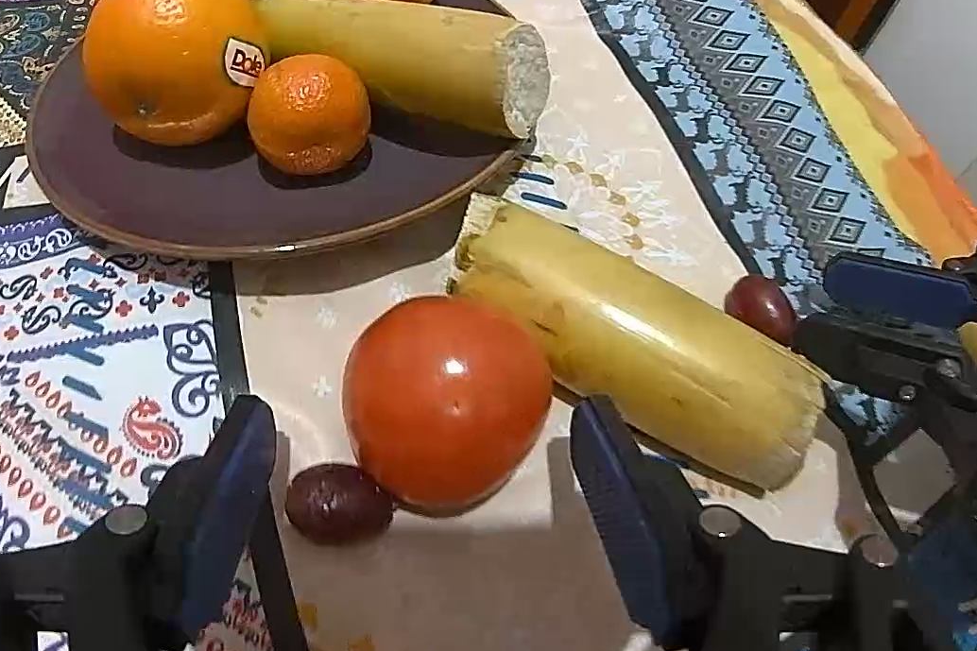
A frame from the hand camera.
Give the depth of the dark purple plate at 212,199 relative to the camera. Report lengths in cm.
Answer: approx. 17.0 cm
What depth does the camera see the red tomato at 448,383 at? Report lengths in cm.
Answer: approx. 11.2 cm
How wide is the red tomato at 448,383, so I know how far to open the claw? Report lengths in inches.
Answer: approx. 1.7 in
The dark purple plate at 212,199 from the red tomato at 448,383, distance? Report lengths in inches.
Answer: approx. 3.9 in
